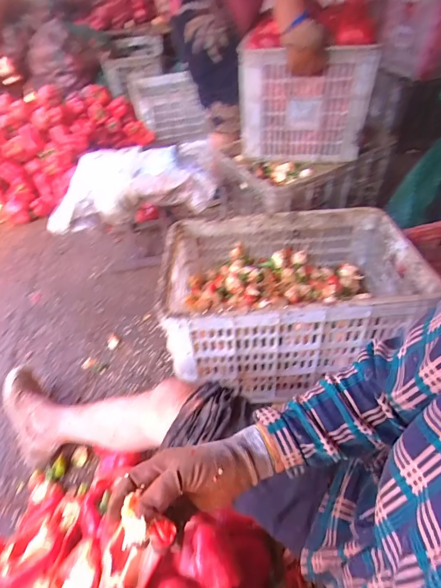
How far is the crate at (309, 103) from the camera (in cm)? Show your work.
Opposite edges: (238, 77), (376, 77)
Actual span: about 39.8 cm
Apparent span = 376 - 238 = 138 px
Focal length: about 350 px
Depth = focal length * actual span / apparent span = 350 * 39.8 / 138 = 100.9 cm
